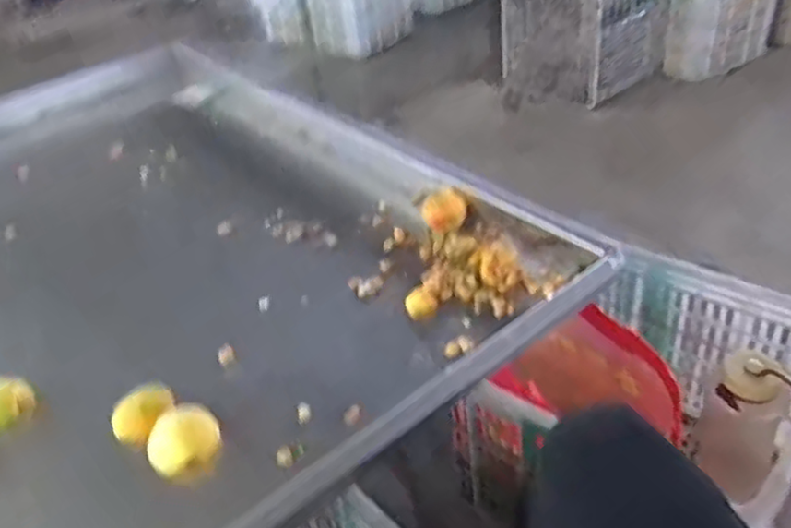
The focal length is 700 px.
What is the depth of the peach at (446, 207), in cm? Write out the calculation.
Edges: (419, 208), (468, 208)
Physical span ≈ 6.2 cm
Span in the image = 468 - 419 = 49 px
Distance = focal length × physical span / span in the image = 700 × 6.2 / 49 = 88.6 cm
